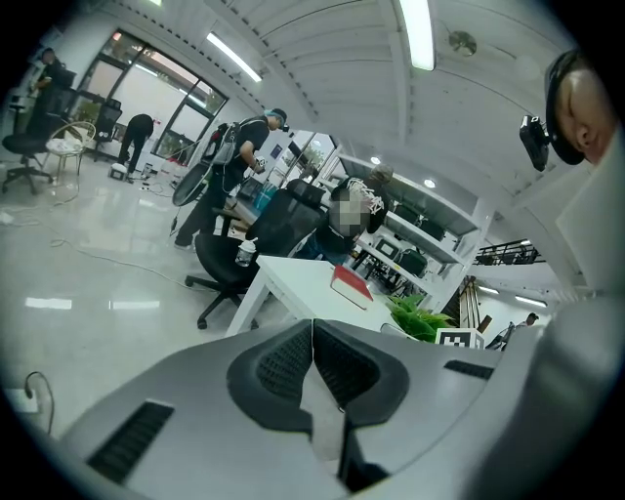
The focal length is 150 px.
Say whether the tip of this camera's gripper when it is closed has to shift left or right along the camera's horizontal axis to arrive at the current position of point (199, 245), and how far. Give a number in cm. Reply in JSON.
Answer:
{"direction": "left", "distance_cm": 73.0}

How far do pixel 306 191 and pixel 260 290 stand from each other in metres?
0.918

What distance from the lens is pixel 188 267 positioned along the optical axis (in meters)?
1.201

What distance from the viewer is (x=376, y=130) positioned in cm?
216.6

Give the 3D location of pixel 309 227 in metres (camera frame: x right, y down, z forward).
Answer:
(-0.023, -0.147, 1.092)

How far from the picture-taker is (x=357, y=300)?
0.550 m

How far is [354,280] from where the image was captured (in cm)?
67.6

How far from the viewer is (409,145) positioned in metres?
1.957

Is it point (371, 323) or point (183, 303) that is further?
point (183, 303)

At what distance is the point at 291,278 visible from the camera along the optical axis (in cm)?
44.2

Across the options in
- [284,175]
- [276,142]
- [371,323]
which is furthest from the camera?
[284,175]

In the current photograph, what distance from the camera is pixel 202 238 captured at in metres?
0.893

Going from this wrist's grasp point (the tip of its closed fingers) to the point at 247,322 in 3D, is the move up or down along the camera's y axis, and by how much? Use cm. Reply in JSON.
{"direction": "down", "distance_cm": 23.9}

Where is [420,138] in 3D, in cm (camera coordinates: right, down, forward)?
(172.7, -173.7, 172.4)

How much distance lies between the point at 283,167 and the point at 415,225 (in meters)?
5.352

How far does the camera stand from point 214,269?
741 millimetres

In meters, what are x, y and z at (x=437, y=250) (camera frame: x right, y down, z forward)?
(1.427, 0.044, 1.397)

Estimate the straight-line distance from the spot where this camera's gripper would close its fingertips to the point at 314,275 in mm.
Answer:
486

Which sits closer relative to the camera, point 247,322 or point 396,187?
point 247,322

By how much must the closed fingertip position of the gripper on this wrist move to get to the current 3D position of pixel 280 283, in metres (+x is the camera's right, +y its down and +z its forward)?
(-0.095, 0.049, 0.287)

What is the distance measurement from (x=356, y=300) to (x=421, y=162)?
2.814 metres

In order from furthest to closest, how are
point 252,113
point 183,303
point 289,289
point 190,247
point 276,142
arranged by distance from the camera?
point 276,142 → point 252,113 → point 190,247 → point 183,303 → point 289,289

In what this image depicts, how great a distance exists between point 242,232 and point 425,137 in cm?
365.2

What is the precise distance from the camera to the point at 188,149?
2.797 metres

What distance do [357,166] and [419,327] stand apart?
2.089 m

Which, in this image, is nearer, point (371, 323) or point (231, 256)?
point (371, 323)

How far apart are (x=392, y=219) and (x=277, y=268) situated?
151.9cm
